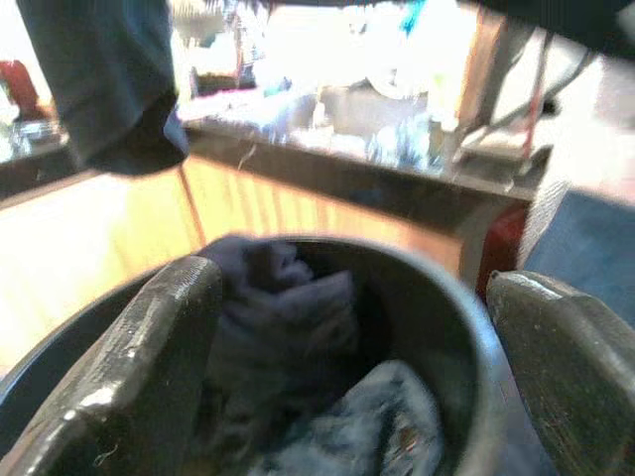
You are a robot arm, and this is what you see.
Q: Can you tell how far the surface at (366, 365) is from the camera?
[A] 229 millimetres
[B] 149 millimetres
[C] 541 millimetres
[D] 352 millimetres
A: D
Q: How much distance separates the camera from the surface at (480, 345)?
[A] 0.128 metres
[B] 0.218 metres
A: B
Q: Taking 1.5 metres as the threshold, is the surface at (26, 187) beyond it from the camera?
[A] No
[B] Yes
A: A
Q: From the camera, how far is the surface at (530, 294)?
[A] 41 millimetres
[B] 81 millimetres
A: B
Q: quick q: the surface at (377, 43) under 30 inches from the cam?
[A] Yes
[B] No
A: B
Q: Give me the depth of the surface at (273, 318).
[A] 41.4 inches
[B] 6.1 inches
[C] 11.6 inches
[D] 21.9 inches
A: C
